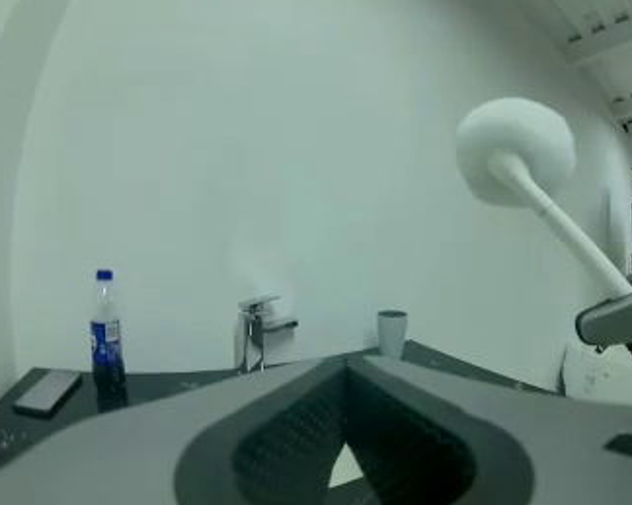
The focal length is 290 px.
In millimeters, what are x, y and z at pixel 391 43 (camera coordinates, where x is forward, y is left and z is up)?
(970, -287, 832)

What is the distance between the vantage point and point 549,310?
4.939ft

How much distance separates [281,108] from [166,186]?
0.394 meters

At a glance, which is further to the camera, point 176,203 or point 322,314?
point 322,314

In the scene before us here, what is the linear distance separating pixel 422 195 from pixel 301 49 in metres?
0.672

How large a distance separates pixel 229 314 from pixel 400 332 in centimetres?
46.5

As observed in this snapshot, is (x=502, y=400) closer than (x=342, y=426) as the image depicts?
Yes

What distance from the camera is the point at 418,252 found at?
1.029m

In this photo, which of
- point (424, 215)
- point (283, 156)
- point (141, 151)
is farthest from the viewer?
point (424, 215)

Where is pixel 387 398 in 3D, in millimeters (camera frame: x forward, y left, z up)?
(84, -20, -45)

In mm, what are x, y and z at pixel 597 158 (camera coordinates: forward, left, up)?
(2099, -2848, 873)

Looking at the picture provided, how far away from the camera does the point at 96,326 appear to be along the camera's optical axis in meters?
0.582

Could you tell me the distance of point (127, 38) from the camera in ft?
1.996

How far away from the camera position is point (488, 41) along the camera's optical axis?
128.1 cm

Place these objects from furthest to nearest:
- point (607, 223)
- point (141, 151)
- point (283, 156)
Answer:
point (607, 223), point (283, 156), point (141, 151)

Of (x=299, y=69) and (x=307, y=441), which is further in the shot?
(x=299, y=69)

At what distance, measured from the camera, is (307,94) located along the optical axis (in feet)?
2.745

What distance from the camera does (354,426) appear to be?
102mm

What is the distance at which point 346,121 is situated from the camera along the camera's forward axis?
0.895 metres

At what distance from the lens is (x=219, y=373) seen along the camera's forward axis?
754mm

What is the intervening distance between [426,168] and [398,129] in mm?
187

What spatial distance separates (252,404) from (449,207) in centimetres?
117.7

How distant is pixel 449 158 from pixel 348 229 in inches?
22.79
